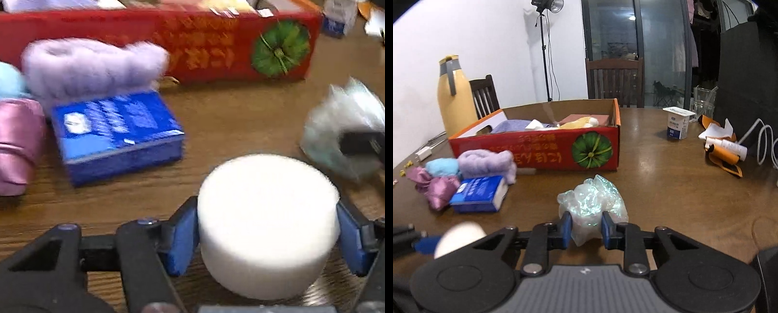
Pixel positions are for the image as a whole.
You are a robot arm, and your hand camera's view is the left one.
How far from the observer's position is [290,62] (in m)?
0.330

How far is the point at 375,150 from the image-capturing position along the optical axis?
0.182 meters

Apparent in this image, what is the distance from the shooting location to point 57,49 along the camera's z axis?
0.746 feet

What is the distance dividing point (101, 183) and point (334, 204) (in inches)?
5.34

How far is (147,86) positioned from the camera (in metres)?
0.252

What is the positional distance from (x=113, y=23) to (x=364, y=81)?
26.5 cm

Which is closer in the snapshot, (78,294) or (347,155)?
(78,294)

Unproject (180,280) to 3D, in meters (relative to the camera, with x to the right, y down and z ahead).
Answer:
(-0.007, 0.058, 0.166)

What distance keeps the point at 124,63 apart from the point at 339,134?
14.6cm

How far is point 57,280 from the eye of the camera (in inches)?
2.89

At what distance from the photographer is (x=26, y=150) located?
19.2cm

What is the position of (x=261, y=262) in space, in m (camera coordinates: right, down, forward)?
(0.022, 0.035, 0.117)

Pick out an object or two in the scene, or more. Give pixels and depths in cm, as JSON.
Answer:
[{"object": "white foam puck", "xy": [269, 225], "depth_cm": 12.6}]

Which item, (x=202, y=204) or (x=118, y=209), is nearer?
(x=202, y=204)

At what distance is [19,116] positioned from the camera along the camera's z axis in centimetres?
19.2

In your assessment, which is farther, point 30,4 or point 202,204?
point 30,4

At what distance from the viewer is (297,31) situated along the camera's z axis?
30.9cm

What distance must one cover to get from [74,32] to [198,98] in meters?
0.114
